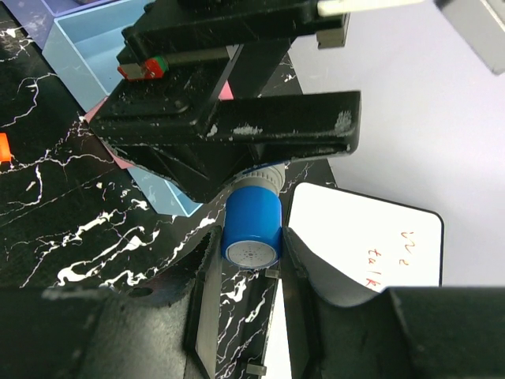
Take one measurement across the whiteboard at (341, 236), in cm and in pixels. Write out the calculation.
Actual size ≈ 29.1 cm
Edges: (288, 223), (440, 260)
Size in the image = sqrt((440 - 288)^2 + (260 - 223)^2) = 156 px
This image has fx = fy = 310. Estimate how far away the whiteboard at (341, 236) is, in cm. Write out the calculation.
Distance = focal length * actual size / size in the image = 310 * 29.1 / 156 = 57.8 cm
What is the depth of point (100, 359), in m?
0.030
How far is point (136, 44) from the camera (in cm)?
11.8
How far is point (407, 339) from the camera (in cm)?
3.0
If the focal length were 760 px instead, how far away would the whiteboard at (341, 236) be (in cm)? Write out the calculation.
Distance = focal length * actual size / size in the image = 760 * 29.1 / 156 = 141.8 cm
